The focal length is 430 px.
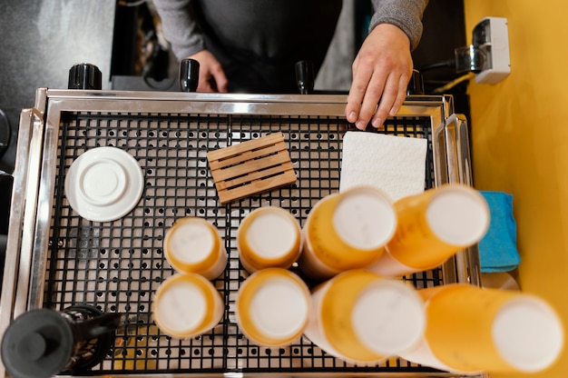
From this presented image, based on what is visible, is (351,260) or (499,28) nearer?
(351,260)

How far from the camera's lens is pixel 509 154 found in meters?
1.34

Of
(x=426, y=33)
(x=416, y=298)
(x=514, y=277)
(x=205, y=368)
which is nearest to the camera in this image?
(x=416, y=298)

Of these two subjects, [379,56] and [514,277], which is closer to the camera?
[379,56]

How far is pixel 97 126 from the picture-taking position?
3.14 feet

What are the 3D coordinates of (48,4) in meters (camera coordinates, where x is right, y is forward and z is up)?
(-0.77, 1.40, 0.60)

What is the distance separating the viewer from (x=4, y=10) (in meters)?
1.38

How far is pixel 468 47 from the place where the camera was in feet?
4.54

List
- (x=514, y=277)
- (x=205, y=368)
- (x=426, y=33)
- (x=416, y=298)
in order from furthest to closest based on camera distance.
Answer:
(x=426, y=33), (x=514, y=277), (x=205, y=368), (x=416, y=298)

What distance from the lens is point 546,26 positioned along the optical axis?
1.18 metres

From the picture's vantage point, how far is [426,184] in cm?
97

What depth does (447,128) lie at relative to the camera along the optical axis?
0.95m

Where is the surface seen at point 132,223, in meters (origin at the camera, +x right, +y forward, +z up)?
(-0.32, 0.92, -0.07)

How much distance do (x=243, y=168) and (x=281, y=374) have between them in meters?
0.43

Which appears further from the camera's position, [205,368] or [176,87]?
[176,87]

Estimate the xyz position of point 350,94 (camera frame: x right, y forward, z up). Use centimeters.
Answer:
(15, 97, 21)

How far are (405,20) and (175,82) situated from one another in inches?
30.7

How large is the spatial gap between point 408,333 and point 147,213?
1.99 ft

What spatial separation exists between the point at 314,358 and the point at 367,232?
1.33ft

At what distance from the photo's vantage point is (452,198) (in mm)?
583

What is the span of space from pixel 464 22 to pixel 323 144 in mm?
968

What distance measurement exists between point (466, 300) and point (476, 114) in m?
1.15

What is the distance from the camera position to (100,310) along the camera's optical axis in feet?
2.84
